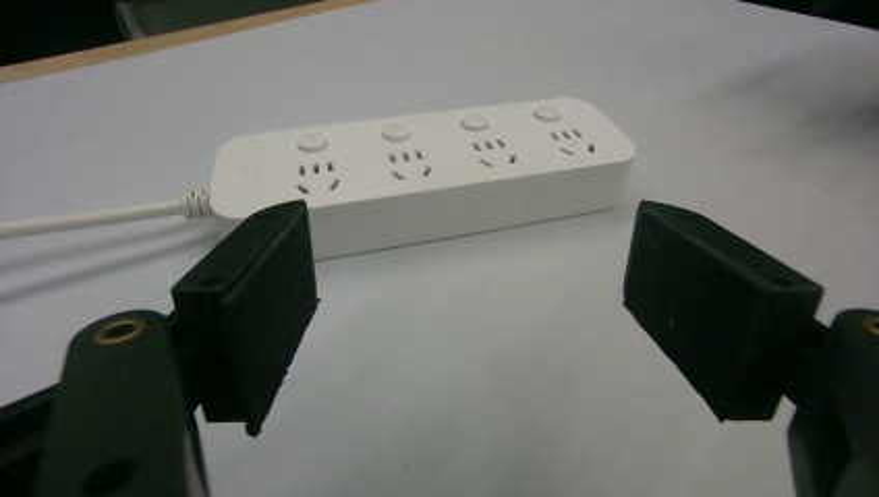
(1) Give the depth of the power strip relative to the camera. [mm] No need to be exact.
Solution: 201mm
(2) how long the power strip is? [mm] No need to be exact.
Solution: 195mm
